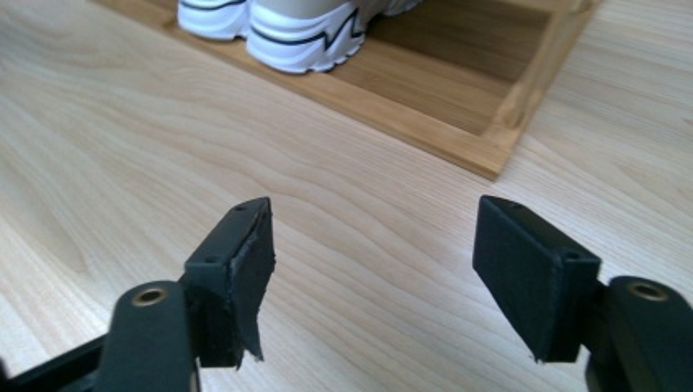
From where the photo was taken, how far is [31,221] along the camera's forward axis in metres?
0.240

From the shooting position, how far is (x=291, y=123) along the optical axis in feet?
0.854

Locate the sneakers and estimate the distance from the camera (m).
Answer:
(298, 31), 0.251 m

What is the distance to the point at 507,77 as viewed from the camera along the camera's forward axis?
10.07 inches

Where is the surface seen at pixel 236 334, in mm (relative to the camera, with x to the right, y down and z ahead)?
(-22, 27, 70)

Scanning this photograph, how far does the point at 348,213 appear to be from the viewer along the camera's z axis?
216mm

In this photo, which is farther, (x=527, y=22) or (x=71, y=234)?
(x=527, y=22)

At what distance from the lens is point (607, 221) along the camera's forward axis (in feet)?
0.643

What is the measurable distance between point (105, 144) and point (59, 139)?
4.3 cm

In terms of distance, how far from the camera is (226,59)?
30.3cm

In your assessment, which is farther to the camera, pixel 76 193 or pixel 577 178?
pixel 76 193

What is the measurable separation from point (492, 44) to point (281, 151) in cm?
18.3

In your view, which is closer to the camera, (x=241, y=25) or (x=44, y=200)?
(x=44, y=200)

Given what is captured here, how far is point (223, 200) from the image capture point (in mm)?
232

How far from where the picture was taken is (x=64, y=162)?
0.265m

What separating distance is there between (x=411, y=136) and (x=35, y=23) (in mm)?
424

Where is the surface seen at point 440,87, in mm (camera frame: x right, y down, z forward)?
(69, -79, 258)

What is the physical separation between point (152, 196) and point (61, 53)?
8.83 inches
